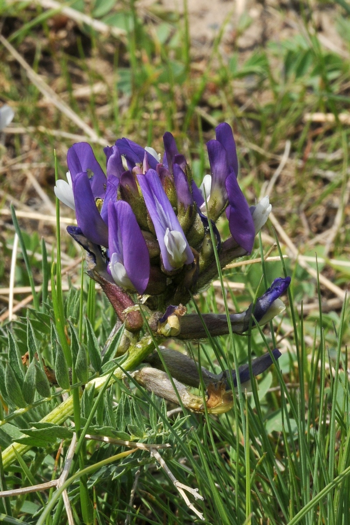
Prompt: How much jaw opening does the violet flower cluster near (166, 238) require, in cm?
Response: 3 centimetres

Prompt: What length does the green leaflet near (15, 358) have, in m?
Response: 0.01 metres

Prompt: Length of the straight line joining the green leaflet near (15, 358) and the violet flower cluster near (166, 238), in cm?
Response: 4 centimetres

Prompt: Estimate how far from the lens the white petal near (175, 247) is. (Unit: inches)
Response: 6 inches

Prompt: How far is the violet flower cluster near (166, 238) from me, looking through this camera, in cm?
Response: 15 centimetres

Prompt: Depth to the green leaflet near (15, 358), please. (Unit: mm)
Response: 156 millimetres

